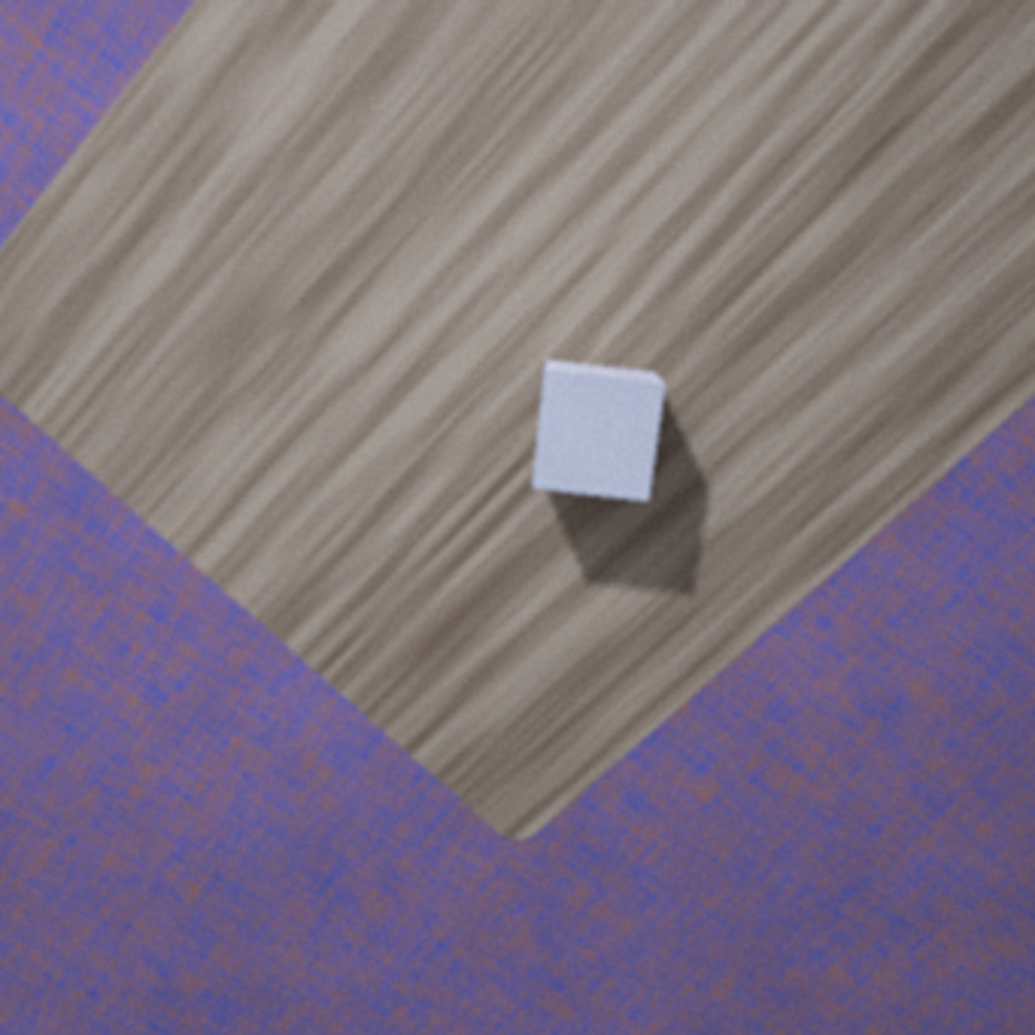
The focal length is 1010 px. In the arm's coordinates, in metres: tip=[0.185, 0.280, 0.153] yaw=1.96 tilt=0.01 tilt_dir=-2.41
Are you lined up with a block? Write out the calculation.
Block: at (596, 429)
Going straight down, the gripper lands at: (598, 478)
Offset right in the picture ≈ -0.002 m
Offset up in the picture ≈ 0.017 m
Picture right, in the arm's axes = (cos(yaw), sin(yaw)) = (cos(1.96), sin(1.96)) = (-0.379, 0.925)
Picture up, in the arm's axes = (-sin(yaw), cos(yaw)) = (-0.925, -0.379)
Move = offset right × picture right + offset up × picture up = -0.002 × (-0.379, 0.925) + 0.017 × (-0.925, -0.379) = (-0.015, -0.008) m
Target = tip + move = (0.185, 0.280) + (-0.015, -0.008) = (0.170, 0.272) m
Length of the move = √((-0.015)² + (-0.008)²) = 0.017 m
Lined up (within 0.02 m)? 0.017 < 0.02, so yes
